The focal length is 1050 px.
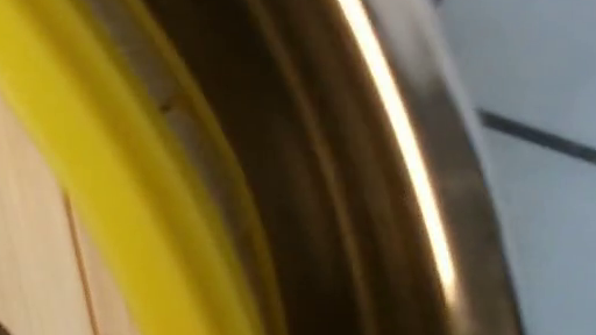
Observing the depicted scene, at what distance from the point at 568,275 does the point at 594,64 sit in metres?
0.03

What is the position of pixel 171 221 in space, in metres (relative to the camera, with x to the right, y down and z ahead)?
(-0.009, 0.004, 0.075)

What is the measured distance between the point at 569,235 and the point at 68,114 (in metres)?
0.11

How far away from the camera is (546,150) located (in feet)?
0.54

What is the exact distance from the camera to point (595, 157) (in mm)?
165

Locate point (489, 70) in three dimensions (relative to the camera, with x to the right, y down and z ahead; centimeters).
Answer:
(2.9, -1.4, 16.4)

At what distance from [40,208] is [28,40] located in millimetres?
42

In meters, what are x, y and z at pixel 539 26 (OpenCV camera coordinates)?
(0.036, -0.021, 0.163)

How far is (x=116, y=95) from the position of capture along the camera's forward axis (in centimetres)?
7.4

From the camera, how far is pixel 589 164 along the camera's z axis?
0.17 m

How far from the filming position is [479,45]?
0.536 feet

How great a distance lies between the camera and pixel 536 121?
16.4cm

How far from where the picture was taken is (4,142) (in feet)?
0.36

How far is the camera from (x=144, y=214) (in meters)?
0.07

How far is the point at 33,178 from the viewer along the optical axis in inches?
4.31

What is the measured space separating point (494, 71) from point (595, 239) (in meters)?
0.03
